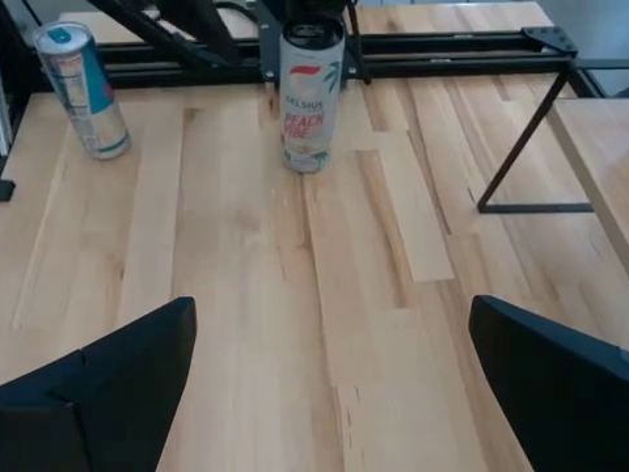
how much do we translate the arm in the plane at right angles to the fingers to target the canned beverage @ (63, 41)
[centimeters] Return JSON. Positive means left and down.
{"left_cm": 22.2, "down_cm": -8.9}
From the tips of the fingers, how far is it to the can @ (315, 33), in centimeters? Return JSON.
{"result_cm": 31.7}
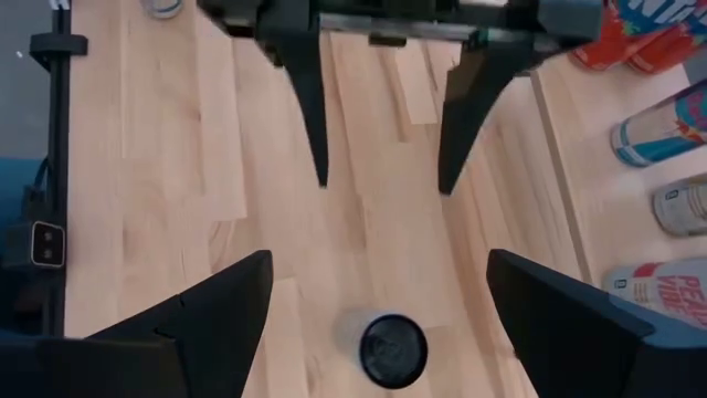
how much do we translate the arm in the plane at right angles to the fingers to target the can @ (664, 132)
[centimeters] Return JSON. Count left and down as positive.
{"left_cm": -27.3, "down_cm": -0.2}
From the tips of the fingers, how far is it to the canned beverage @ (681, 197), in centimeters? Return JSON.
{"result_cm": 37.7}
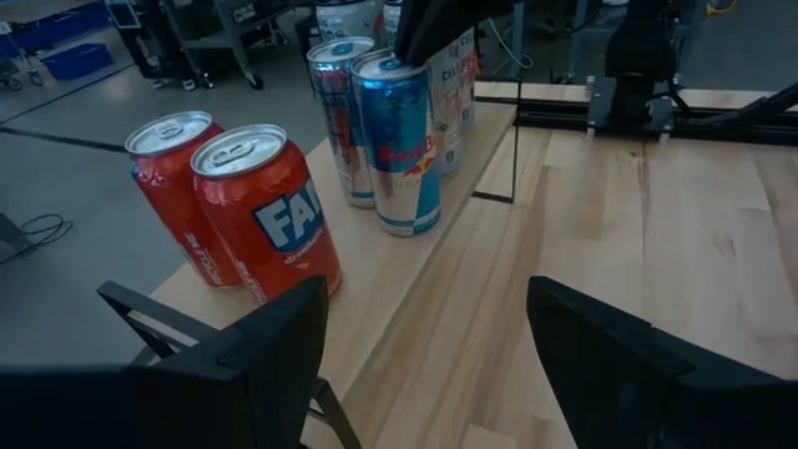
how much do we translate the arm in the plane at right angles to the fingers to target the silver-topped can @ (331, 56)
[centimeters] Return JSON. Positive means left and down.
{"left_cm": 6.2, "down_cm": -7.3}
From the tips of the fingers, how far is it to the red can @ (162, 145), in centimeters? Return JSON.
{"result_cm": 21.3}
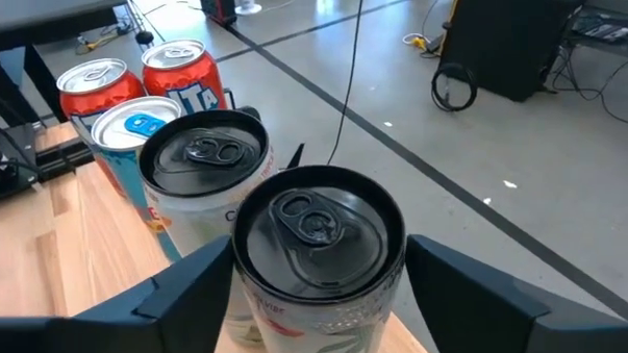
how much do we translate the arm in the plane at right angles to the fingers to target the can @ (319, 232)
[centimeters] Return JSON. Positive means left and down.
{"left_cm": 0.2, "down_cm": -0.6}
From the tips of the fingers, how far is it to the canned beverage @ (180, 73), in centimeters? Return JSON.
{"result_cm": 22.7}
